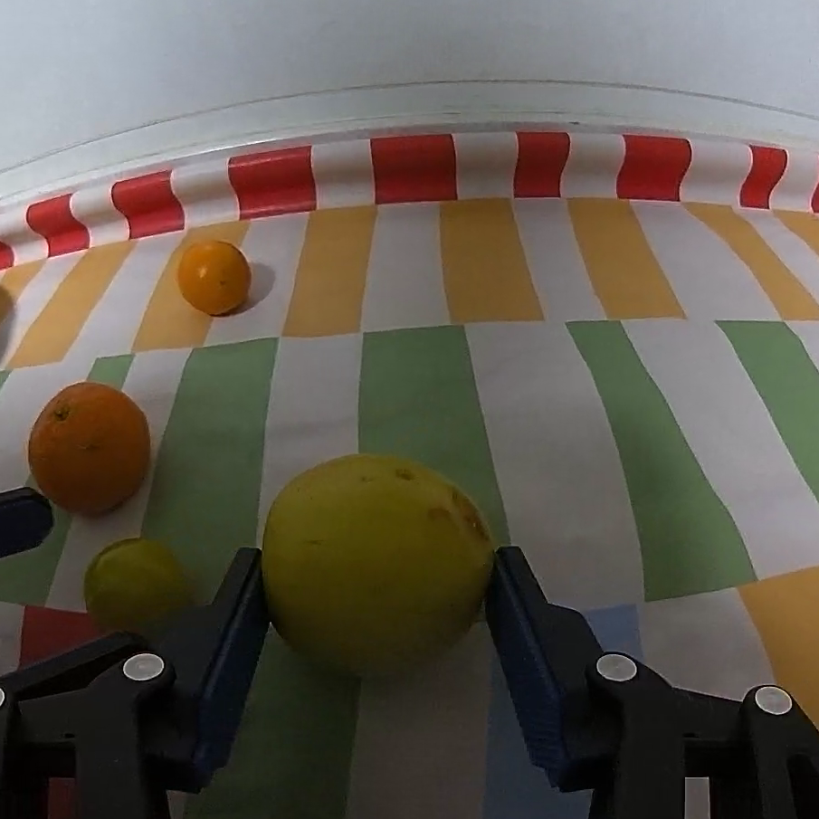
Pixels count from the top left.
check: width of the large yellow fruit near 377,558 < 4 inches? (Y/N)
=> Y
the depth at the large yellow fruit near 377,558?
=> 3.9 inches
